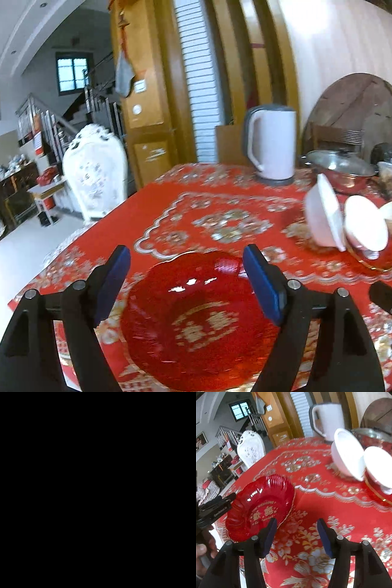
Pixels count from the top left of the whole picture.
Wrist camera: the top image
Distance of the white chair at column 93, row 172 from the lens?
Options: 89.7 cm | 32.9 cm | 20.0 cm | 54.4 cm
89.7 cm
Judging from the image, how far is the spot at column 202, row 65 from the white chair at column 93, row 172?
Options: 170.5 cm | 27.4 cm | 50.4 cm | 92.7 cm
92.7 cm
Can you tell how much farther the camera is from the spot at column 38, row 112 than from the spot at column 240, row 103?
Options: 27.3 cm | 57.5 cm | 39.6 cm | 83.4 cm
83.4 cm
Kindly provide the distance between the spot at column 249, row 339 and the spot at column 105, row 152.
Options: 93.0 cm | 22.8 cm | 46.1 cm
93.0 cm
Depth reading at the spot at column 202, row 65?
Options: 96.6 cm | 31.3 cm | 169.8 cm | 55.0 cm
96.6 cm
